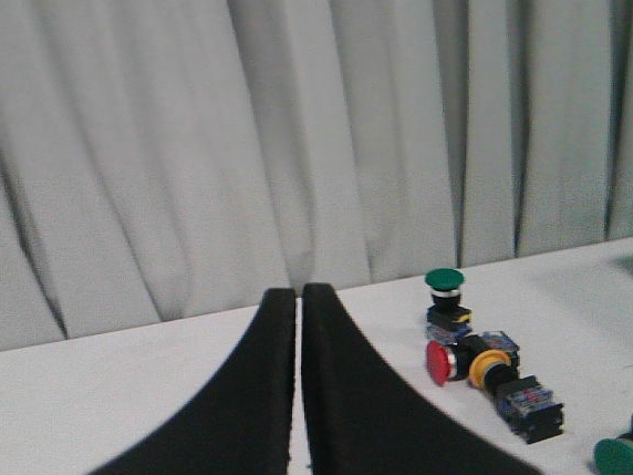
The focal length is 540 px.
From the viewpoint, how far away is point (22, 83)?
52.8 cm

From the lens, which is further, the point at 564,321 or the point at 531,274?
the point at 531,274

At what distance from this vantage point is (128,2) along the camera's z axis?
52.7 centimetres

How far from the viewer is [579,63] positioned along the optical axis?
0.60 m

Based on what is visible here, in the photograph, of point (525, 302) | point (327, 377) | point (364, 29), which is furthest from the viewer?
point (525, 302)

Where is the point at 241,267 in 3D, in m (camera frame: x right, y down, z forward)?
(-0.088, 0.035, 0.643)

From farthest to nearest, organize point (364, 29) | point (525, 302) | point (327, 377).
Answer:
point (525, 302)
point (364, 29)
point (327, 377)

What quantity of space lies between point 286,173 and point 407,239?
0.17m

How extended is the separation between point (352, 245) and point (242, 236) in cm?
13.1

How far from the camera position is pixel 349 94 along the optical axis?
597 millimetres

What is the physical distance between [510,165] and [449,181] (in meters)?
0.07

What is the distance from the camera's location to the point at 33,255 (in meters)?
0.60

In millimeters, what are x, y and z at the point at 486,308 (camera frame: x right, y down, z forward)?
(199, 83, 649)

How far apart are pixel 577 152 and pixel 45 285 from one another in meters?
0.63

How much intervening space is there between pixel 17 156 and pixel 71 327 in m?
0.20

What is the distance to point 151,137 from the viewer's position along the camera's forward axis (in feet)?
1.90

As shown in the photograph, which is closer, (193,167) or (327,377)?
(327,377)

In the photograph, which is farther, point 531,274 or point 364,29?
point 531,274

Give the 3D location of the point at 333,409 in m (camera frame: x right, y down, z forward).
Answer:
(0.002, 0.022, 0.073)

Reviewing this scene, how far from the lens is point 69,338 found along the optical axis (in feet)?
2.11

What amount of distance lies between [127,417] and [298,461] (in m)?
0.20

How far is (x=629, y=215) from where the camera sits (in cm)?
69.4

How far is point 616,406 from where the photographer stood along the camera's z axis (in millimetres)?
479
